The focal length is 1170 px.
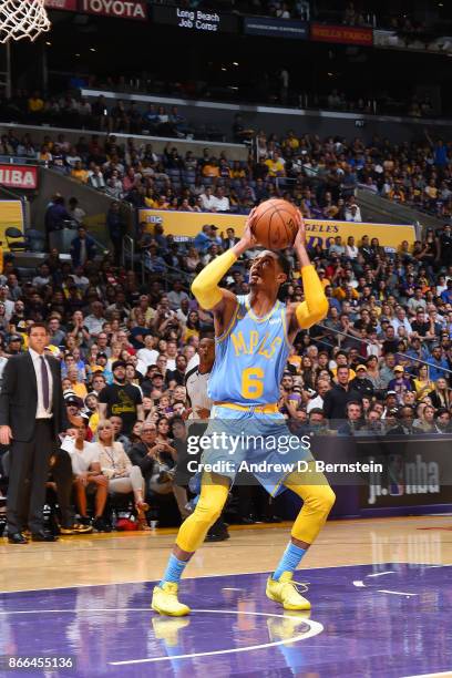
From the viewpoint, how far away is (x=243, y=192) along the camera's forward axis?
1065 inches

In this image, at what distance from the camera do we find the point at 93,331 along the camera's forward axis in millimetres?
18234

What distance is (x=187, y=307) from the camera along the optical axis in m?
20.0

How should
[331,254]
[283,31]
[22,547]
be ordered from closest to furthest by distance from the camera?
[22,547] < [331,254] < [283,31]

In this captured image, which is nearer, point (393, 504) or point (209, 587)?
point (209, 587)

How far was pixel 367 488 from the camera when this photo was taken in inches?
578

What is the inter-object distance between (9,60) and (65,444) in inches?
877

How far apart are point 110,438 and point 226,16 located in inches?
898

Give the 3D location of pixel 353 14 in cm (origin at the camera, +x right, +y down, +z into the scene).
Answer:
(392, -992, 3578)

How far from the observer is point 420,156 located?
34.3m

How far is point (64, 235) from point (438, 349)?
7.35 m

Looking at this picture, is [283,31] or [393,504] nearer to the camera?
[393,504]

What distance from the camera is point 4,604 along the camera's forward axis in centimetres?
737

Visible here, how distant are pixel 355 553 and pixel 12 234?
1355 centimetres

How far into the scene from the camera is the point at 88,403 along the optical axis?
569 inches

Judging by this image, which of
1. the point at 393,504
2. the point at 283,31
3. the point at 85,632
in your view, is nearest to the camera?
the point at 85,632

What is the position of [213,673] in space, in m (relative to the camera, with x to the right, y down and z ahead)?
(-0.06, 1.51, 5.27)

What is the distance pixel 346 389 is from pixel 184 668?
35.8 feet

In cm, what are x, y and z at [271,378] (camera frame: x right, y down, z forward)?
(28, 24, 716)

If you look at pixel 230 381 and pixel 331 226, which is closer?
pixel 230 381

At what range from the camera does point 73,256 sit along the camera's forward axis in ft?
70.8

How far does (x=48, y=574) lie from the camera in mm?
8922

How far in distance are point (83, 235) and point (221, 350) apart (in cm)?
1484
